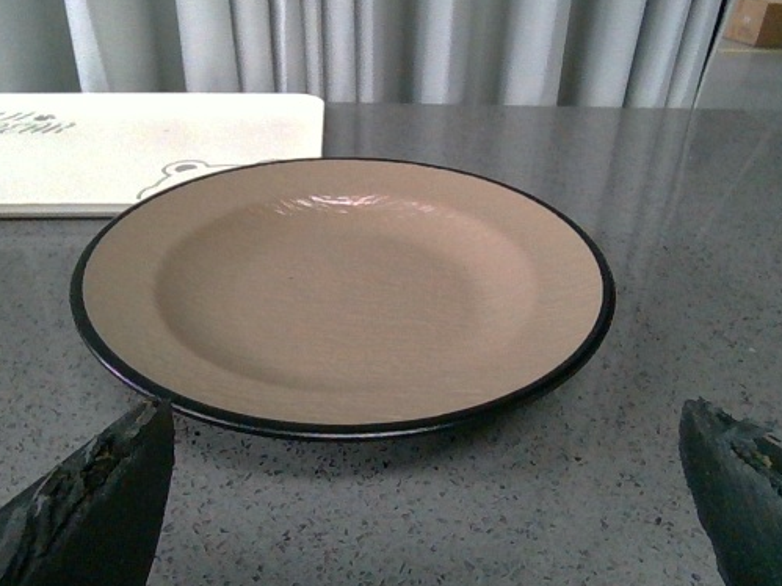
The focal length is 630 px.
Along the tool axis, the empty beige plate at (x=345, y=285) sits beyond the tool tip by 19 centimeters.
